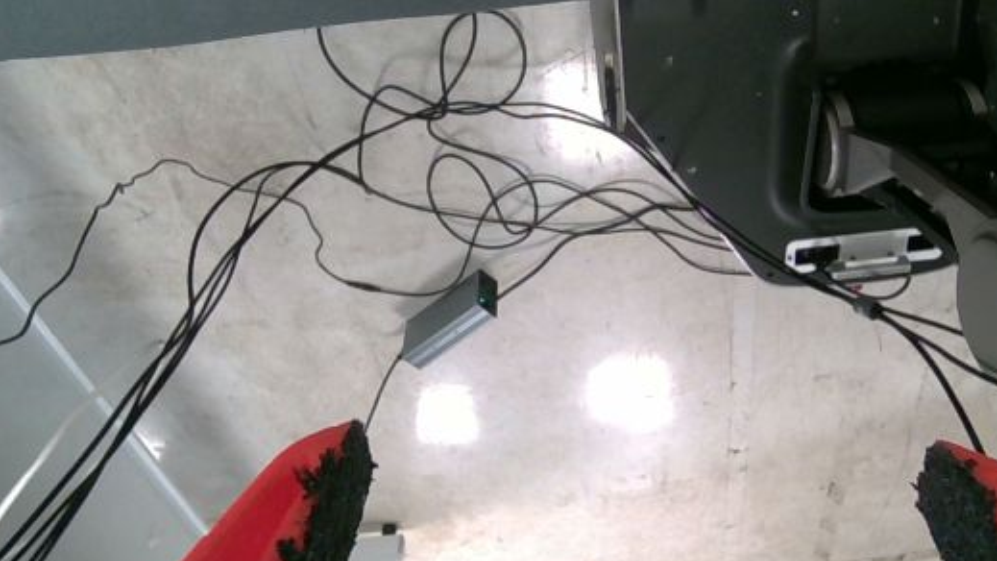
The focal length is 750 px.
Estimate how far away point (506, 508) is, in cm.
201.4
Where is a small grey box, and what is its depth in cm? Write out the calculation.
Location: (460, 312)
Edges: (401, 353), (495, 287)
Apparent span = √((495 − 401)² + (353 − 287)²) = 115 px
Real span ≈ 22.7 cm
Distance = focal length × real span ÷ apparent span = 750 × 22.7 ÷ 115 = 148.0 cm
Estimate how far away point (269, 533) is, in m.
0.074
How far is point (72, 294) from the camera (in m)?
1.422
